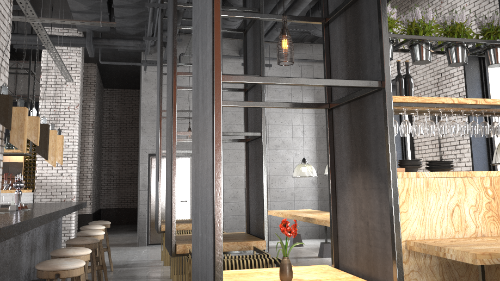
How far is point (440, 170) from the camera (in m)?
5.311
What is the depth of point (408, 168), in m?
5.234
